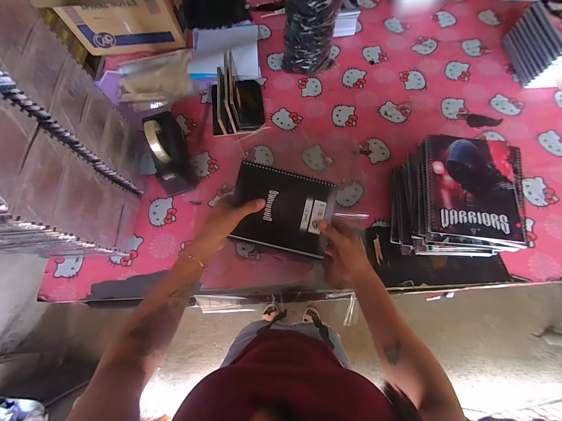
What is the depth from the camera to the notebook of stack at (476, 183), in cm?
43.1
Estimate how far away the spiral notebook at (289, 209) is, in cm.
46.7
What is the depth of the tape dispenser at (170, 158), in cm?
62.0
